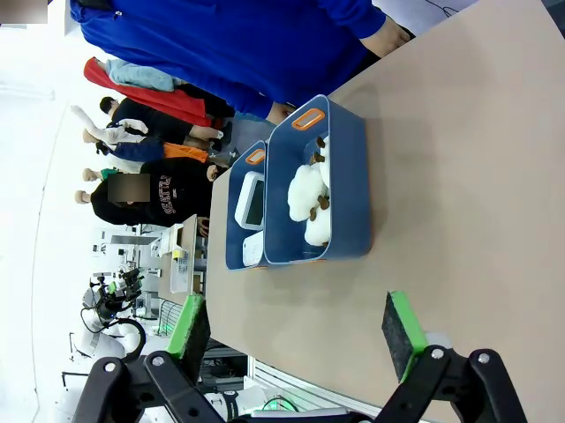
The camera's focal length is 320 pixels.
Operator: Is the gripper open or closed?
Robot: It's open.
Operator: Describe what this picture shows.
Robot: A sideways view of a tan table with blue bins holding white plush toys and white devices, a gripper with green-edged fingers nearby, and several people and robotic equipment in the background.
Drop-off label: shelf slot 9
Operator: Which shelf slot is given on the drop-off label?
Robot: Slot 9.
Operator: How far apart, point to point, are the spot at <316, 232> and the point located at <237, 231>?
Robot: I'd say 12.2 inches.
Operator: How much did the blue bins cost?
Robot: The photo can't tell me that.
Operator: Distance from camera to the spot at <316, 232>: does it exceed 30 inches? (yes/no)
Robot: No
